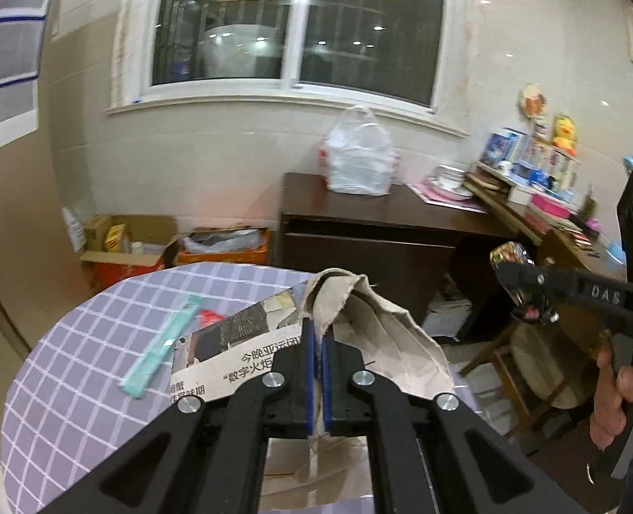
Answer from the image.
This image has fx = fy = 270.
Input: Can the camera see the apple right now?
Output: No
